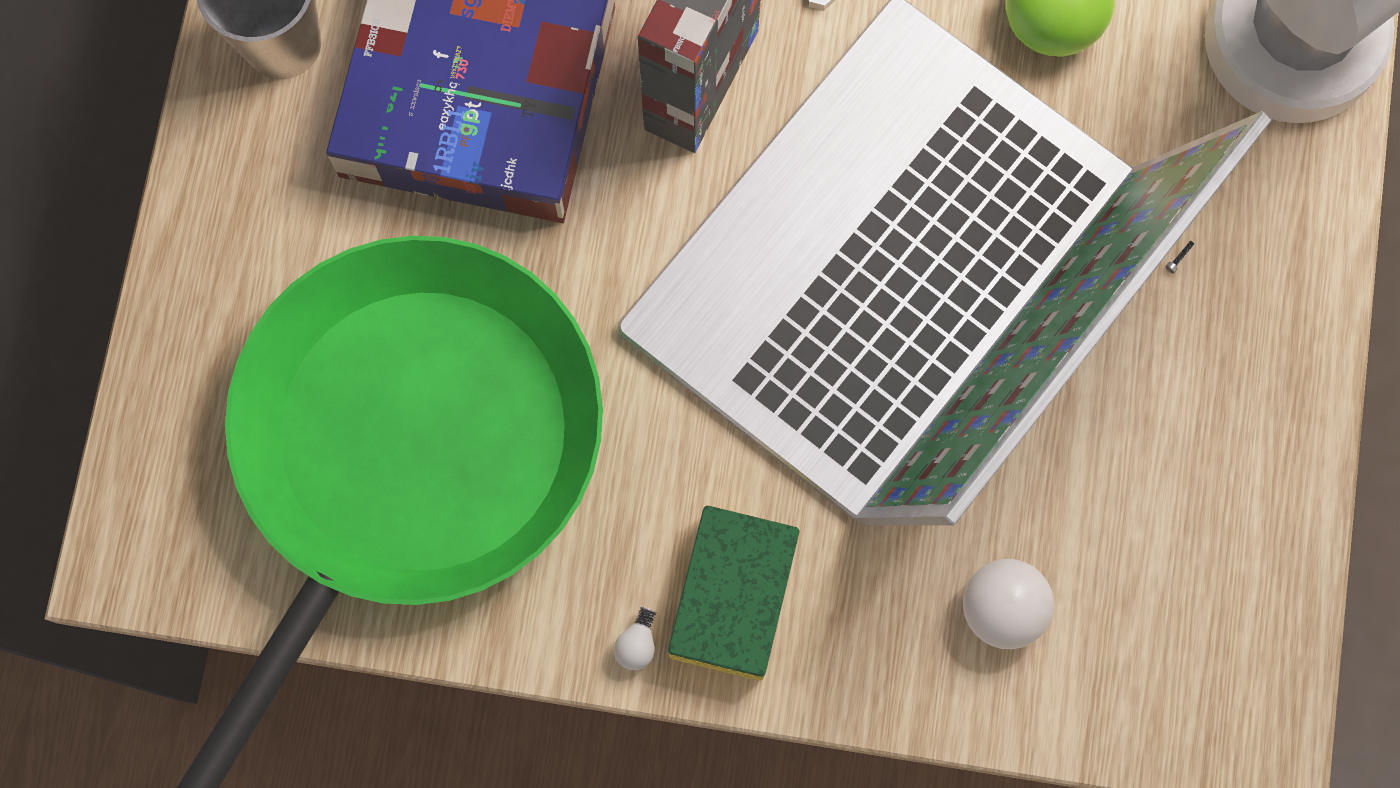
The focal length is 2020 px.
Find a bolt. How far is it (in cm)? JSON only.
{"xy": [1176, 261], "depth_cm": 135.0}
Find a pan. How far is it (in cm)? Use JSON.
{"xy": [403, 439], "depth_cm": 132.3}
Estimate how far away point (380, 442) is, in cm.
132.2
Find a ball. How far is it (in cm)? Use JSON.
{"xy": [1008, 604], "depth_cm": 124.8}
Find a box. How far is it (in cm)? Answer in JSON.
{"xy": [691, 63], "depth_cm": 121.6}
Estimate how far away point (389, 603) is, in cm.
125.8
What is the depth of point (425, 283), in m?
1.338
